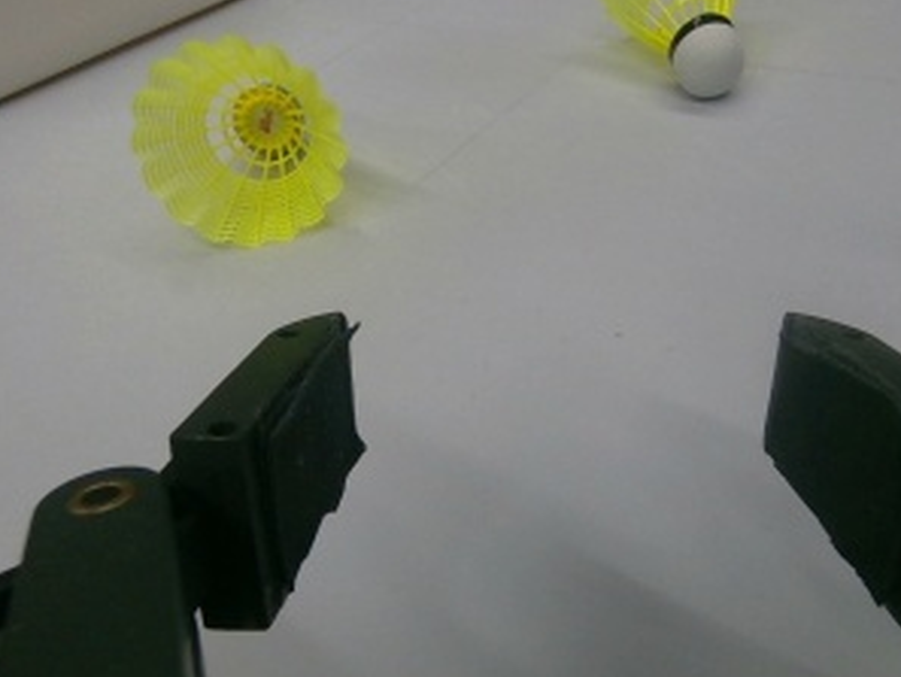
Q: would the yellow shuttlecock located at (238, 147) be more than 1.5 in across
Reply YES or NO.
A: YES
